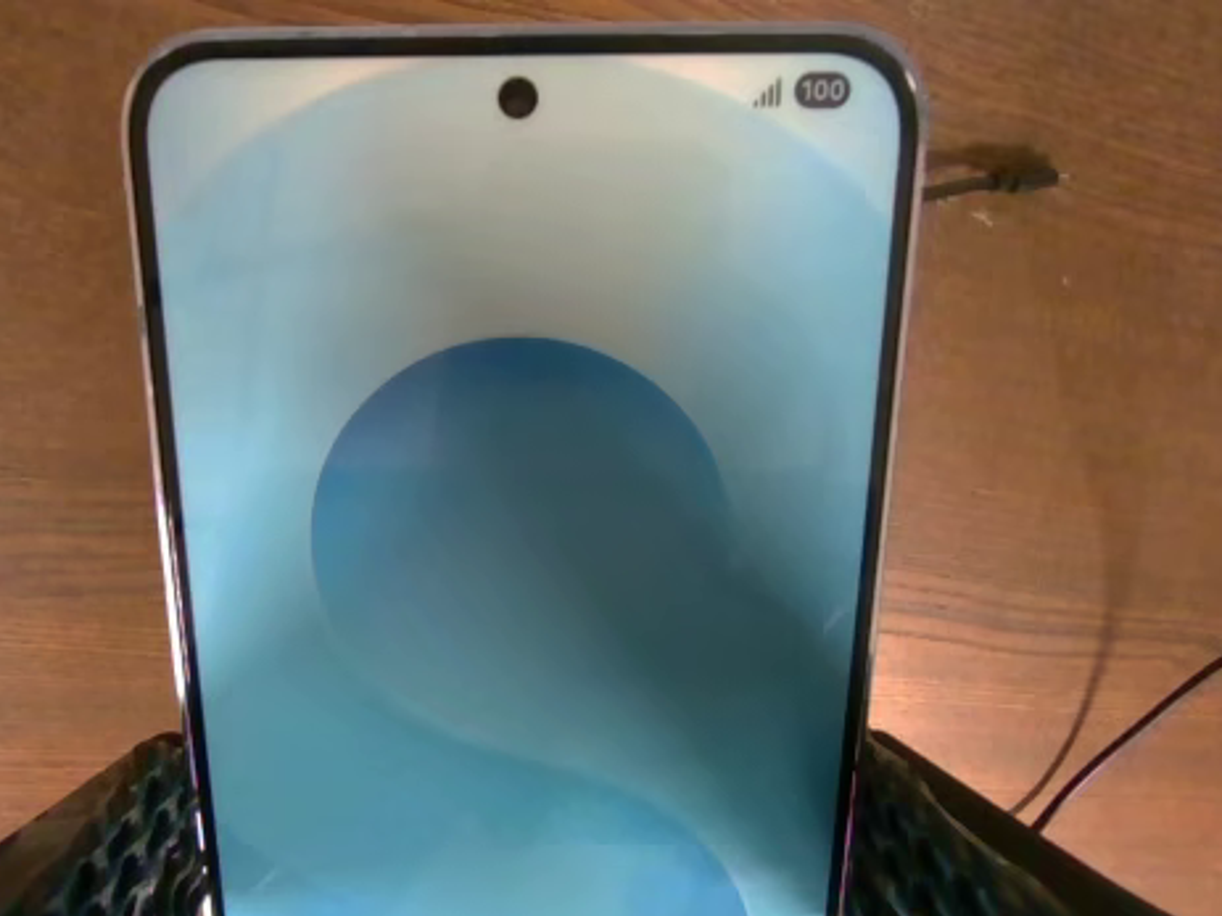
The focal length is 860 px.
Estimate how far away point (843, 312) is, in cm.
7.8
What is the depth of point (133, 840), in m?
0.08
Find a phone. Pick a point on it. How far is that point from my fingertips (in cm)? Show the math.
Where the fingertips would meet: at (521, 779), depth ≈ 9.5 cm
Phone: at (523, 249), depth ≈ 7.5 cm
Ahead = object depth - fingertip depth = 7.5 - 9.5 = -2.0 cm
Right of the fingertips ≈ 0.0 cm
Down from the fingertips ≈ -5.4 cm
Distance = sqrt(ahead^2 + right^2 + down^2) = sqrt((-2.0)^2 + 0.0^2 + (-5.4)^2) = 5.8 cm
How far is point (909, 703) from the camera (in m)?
0.36
